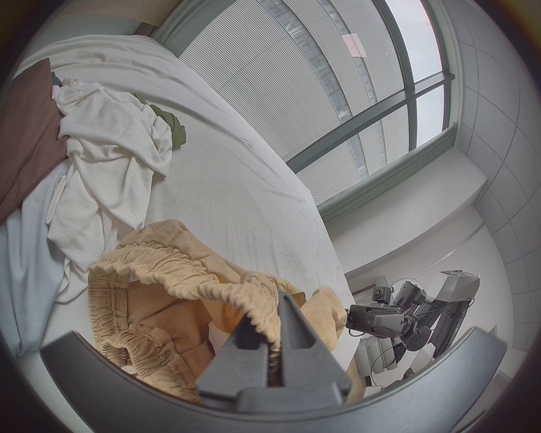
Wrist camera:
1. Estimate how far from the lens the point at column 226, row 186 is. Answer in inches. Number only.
13.6
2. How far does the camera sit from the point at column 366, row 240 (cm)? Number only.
170.4
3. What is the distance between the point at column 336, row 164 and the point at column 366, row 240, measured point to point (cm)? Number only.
107.7
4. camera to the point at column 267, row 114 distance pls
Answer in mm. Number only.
1033
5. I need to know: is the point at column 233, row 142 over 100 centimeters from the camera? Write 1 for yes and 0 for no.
0
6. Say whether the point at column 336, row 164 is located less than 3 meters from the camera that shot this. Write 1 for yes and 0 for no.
1
